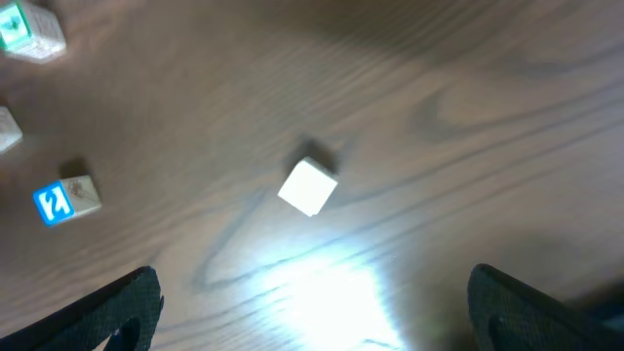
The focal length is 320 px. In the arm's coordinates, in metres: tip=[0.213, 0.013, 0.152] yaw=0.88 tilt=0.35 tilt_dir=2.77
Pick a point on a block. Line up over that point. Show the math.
Block: pixel (308, 186)
Spot straight below the gripper: (333, 197)
Error right in the image ≈ -0.016 m
Error up in the image ≈ 0.014 m
Image right, in the arm's axes = (cos(yaw), sin(yaw)) = (cos(0.88), sin(0.88)) = (0.637, 0.771)
Image up, in the arm's axes = (-sin(yaw), cos(yaw)) = (-0.771, 0.637)
Move = error right × image right + error up × image up = -0.016 × (0.637, 0.771) + 0.014 × (-0.771, 0.637) = (-0.021, -0.003) m
Goal = tip + move = (0.213, 0.013) + (-0.021, -0.003) = (0.192, 0.010) m
Length of the move = √((-0.021)² + (-0.003)²) = 0.021 m
Already lined up (within 0.02 m)? 0.021 ≥ 0.02, so no
